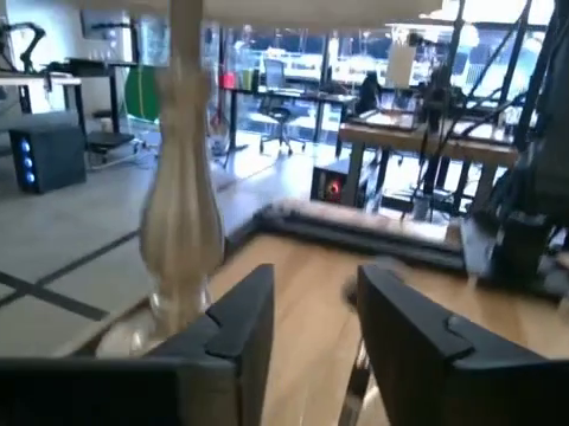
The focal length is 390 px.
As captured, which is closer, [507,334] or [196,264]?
[196,264]

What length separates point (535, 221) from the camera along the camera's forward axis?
0.473 metres

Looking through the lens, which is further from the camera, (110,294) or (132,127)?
(132,127)

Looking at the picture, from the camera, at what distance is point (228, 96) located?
4.558 meters

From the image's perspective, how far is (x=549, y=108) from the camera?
447 mm

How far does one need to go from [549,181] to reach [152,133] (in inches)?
192.20

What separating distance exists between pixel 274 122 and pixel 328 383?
463.3cm

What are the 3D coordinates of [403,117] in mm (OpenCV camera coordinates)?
(656, -526, 2120)

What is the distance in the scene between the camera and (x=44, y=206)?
9.224 feet

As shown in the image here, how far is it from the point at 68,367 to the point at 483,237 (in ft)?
2.126

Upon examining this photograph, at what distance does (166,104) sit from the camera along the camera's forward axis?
232 millimetres

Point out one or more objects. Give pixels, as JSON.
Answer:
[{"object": "thin brush", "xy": [358, 369]}]

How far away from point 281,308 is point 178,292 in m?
0.172

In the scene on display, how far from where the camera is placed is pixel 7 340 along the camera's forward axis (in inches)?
59.96

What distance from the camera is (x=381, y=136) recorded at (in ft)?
5.549

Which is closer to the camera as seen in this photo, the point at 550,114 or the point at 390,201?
the point at 550,114

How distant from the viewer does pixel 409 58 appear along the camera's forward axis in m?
2.316

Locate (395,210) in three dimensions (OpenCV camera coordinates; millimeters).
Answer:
(767, -20, 2664)
